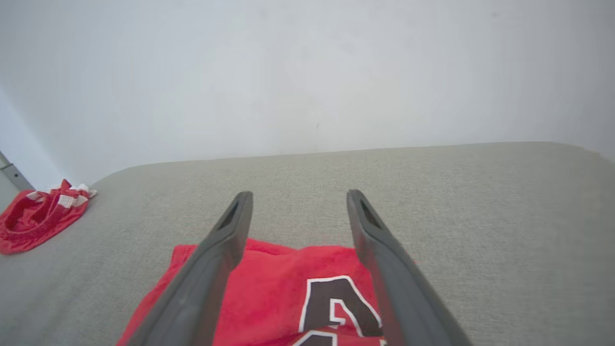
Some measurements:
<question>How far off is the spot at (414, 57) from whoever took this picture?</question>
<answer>Approximately 50.3 centimetres.</answer>
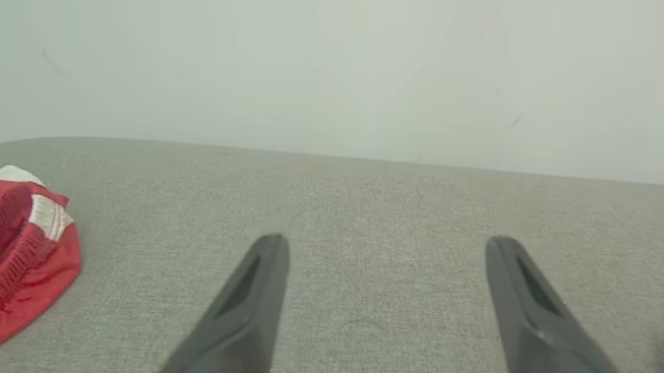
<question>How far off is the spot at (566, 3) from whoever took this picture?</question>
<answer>Approximately 57.6 centimetres.</answer>
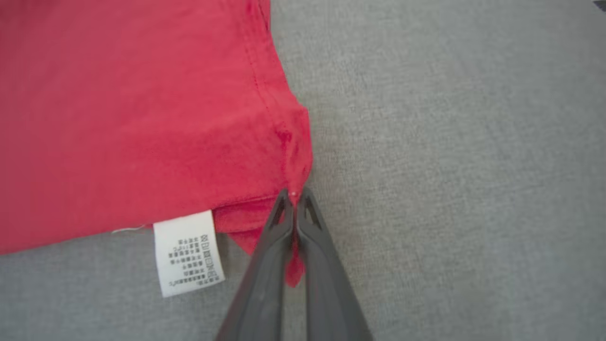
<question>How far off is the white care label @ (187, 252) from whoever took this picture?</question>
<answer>Approximately 10.0 centimetres.</answer>
